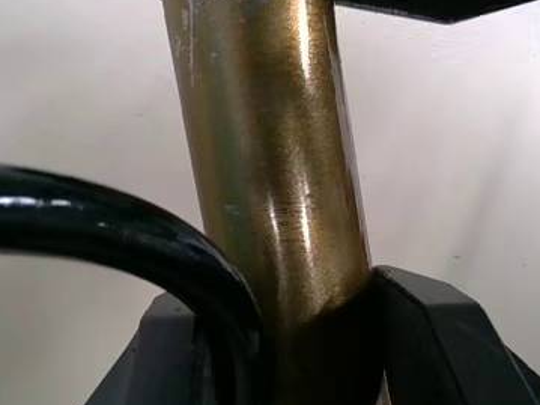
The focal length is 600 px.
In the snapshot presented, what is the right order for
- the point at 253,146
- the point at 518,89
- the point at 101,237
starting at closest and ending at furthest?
the point at 101,237 → the point at 253,146 → the point at 518,89

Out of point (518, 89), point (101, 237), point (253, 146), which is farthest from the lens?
point (518, 89)

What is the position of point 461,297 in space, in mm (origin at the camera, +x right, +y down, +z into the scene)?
(26, 13, 82)

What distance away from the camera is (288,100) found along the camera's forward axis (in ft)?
0.287

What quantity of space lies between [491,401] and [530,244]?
0.211 metres

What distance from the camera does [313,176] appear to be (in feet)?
0.290

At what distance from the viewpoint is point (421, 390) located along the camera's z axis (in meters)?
0.074

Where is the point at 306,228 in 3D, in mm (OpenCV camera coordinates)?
(5, 4, 87)

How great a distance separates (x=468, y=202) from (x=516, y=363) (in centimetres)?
20.1

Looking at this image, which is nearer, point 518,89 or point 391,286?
point 391,286

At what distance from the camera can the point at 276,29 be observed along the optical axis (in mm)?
87

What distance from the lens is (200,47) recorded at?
87 mm

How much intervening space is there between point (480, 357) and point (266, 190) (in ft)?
0.119

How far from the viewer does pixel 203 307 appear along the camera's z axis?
0.075 metres

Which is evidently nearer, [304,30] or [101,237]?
[101,237]

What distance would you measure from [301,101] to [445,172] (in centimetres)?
19.4

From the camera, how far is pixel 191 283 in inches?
2.83

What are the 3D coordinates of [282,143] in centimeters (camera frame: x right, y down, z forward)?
(0.2, -0.8, 8.7)

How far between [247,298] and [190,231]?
0.043 ft

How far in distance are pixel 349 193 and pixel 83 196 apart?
0.046 meters

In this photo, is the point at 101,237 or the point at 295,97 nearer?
the point at 101,237

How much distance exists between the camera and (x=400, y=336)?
3.34 inches

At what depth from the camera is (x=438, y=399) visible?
0.224ft
